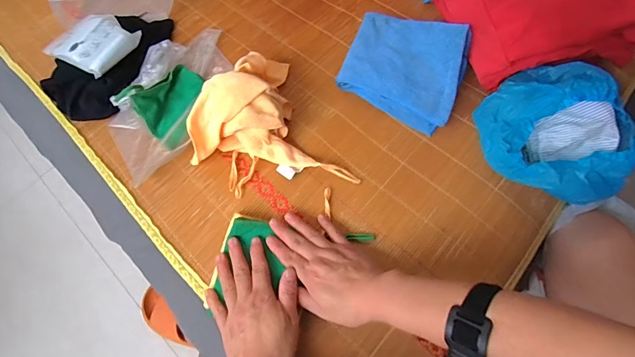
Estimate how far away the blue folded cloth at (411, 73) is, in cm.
58.5
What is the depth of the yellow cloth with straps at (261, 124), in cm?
53.5
